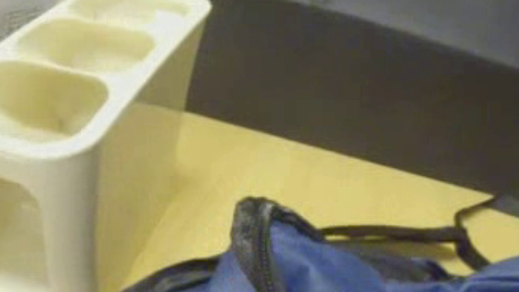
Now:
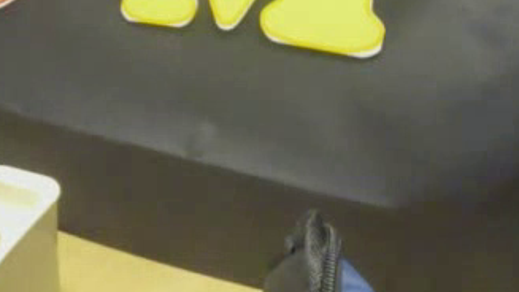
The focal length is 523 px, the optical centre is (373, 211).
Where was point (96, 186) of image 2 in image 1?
hidden
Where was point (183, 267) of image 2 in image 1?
[276, 130]
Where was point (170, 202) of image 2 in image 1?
[277, 56]
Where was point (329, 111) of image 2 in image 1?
out of view
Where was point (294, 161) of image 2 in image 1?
[428, 18]
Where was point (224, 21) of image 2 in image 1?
out of view
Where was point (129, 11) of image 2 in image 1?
out of view
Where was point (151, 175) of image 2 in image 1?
[259, 26]
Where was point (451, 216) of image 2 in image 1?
out of view
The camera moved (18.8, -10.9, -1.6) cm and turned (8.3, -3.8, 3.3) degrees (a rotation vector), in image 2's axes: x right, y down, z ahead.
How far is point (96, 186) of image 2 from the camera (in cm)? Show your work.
In image 1: hidden, so can't triangulate
Estimated depth ≈ 68.7 cm
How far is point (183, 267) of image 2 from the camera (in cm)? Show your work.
In image 1: (276, 130)
Lens distortion: too large to triangulate
Estimated depth ≈ 72.0 cm
